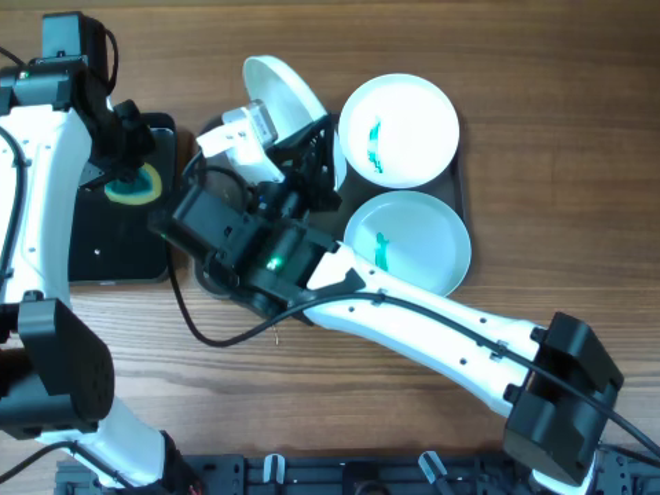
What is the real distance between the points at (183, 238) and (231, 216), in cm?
4.6
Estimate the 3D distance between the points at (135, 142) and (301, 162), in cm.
24.0
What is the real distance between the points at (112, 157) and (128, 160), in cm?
3.2
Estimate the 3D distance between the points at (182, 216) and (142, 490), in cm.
33.5
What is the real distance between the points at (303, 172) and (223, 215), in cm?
9.0
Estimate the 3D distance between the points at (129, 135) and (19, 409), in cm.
35.3
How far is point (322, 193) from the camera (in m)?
0.60
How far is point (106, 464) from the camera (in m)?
0.60
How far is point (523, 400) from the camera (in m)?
0.42
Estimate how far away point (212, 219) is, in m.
0.53
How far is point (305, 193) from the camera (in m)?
0.61
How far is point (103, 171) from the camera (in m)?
0.71
